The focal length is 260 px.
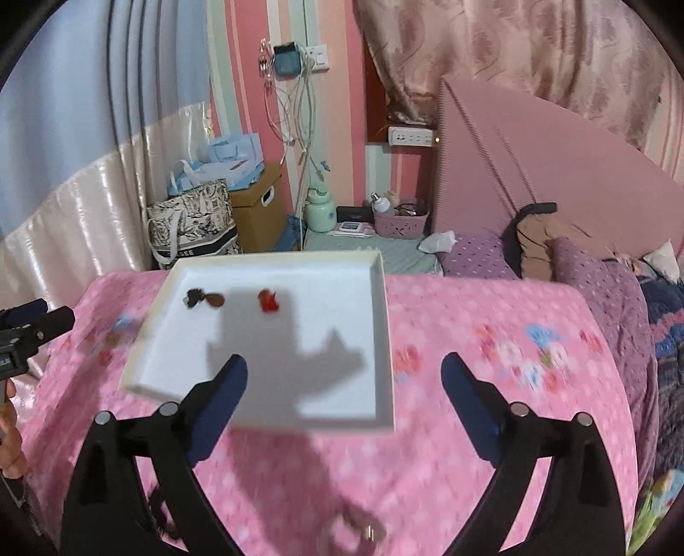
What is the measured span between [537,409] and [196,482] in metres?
0.317

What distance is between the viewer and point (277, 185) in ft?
2.907

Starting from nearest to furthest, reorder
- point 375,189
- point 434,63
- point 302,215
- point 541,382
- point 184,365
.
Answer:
1. point 541,382
2. point 184,365
3. point 434,63
4. point 375,189
5. point 302,215

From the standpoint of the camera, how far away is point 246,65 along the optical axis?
2.022 feet

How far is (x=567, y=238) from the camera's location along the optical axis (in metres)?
0.597

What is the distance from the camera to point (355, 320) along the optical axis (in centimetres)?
32.4

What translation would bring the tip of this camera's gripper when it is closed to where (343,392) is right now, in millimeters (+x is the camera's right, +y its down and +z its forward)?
(0, 81, 132)

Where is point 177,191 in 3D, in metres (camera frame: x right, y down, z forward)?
(-0.513, -0.275, 0.666)

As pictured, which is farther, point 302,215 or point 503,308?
point 302,215

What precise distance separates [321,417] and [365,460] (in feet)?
0.209

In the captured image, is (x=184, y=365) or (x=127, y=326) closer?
(x=184, y=365)

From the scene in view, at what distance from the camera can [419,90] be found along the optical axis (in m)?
0.678

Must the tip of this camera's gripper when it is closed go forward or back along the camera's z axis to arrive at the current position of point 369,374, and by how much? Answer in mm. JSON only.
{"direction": "forward", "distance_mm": 144}

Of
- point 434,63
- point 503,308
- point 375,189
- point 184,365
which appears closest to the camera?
point 184,365

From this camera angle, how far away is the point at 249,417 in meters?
0.241

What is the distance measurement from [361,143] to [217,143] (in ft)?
1.674

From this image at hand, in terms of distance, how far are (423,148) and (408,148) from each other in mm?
56

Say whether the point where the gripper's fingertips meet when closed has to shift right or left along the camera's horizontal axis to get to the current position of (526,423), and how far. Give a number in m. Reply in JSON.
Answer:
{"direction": "right", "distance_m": 0.055}

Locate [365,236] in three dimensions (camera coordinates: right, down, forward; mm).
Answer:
(81, -157, 932)

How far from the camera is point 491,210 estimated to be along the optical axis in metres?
0.760

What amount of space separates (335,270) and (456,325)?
18.3 cm

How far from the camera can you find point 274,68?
2.033 feet

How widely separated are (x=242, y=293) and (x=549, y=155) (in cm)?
98.6

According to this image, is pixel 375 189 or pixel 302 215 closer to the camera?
pixel 375 189

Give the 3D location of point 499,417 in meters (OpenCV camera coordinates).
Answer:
(0.049, 0.043, 0.064)

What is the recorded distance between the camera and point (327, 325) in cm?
32.1

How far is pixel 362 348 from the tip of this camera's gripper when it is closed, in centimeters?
17.4
